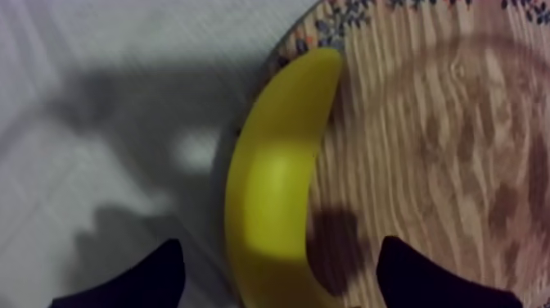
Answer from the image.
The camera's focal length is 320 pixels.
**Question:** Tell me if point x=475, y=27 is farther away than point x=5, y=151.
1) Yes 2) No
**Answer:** 2

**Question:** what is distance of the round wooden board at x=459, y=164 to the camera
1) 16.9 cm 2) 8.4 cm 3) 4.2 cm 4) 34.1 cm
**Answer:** 1

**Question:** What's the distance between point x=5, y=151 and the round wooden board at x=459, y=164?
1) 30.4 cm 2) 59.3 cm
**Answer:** 1

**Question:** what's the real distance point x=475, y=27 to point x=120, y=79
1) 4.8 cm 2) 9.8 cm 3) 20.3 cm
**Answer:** 3

